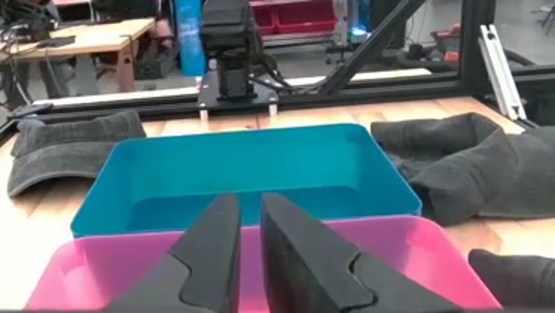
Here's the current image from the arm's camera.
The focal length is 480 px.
(1) To get the pink tray seen at (95, 266) over to the cloth seen at (479, 172), would it have to go right or left in the image?
[A] right
[B] left
Solution: [A] right
(2) Which vertical direction in the frame gets the cloth seen at (479, 172) over to the pink tray seen at (95, 266)?
[A] up
[B] down
Solution: [B] down
